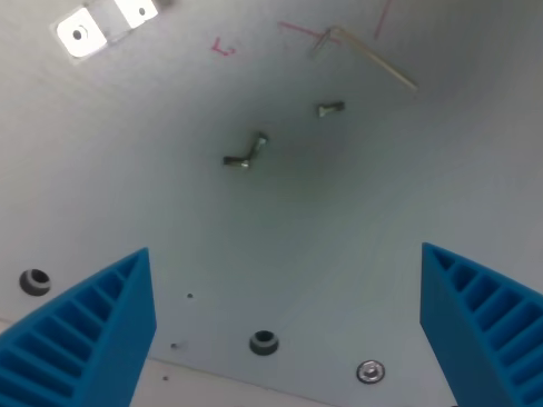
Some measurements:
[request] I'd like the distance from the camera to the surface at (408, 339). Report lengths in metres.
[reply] about 0.412m
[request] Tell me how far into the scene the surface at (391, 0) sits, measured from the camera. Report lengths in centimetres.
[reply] about 34.1cm
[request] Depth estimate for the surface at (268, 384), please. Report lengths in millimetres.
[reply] about 422mm
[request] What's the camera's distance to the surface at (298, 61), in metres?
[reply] about 0.352m
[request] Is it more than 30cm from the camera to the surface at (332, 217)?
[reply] yep
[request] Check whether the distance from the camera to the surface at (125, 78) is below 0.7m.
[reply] yep
